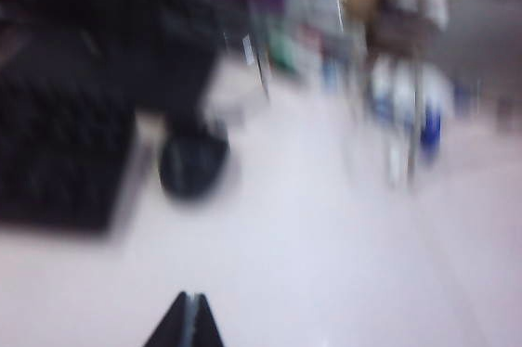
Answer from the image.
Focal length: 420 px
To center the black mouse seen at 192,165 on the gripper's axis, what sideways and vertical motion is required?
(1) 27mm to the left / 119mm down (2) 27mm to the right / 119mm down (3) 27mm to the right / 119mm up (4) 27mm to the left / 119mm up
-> 1
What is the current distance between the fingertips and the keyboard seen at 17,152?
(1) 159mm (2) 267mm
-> 2
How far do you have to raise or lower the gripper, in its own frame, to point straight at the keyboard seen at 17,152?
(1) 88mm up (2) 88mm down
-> 2
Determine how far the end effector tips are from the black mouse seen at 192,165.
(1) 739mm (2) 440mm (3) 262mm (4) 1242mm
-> 3
